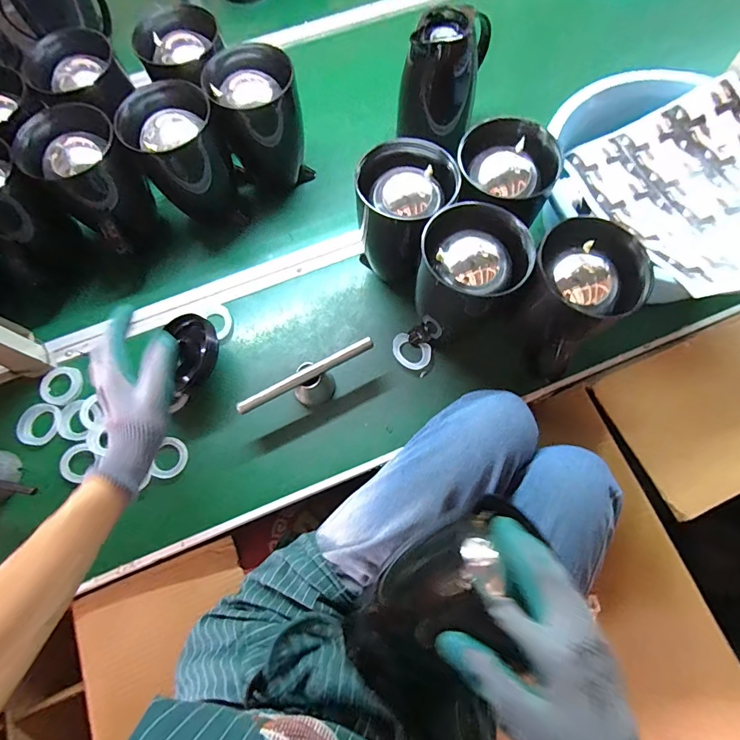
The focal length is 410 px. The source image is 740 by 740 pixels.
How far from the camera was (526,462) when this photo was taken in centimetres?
47.1

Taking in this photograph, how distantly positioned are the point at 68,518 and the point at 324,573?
0.822 feet

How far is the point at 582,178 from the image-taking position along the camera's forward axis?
64.6cm

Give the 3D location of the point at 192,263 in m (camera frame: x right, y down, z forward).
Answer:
(-0.308, -0.185, 0.714)

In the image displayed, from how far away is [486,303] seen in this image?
51.9 centimetres

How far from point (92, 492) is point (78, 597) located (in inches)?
10.78

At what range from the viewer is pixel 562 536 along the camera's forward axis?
406 mm

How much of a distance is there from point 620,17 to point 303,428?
3.494ft

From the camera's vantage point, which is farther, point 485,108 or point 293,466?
point 485,108

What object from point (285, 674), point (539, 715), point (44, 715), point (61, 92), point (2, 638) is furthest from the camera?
point (61, 92)

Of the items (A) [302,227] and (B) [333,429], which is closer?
(B) [333,429]

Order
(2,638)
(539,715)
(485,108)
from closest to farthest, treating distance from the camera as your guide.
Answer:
(539,715)
(2,638)
(485,108)

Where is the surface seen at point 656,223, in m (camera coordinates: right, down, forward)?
(0.411, -0.211, 0.589)

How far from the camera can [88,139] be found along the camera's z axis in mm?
580

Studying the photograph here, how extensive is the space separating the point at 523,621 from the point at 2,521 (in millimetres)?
674

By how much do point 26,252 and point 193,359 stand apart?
37.1cm

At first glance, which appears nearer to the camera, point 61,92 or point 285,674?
point 285,674

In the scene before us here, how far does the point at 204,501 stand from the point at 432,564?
361 mm

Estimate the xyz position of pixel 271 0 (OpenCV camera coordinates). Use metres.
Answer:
(-0.227, -0.849, 0.944)

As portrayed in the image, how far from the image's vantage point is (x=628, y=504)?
21.14 inches

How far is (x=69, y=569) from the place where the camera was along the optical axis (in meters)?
0.358

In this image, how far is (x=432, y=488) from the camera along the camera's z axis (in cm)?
44.7

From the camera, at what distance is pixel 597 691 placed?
0.246 m
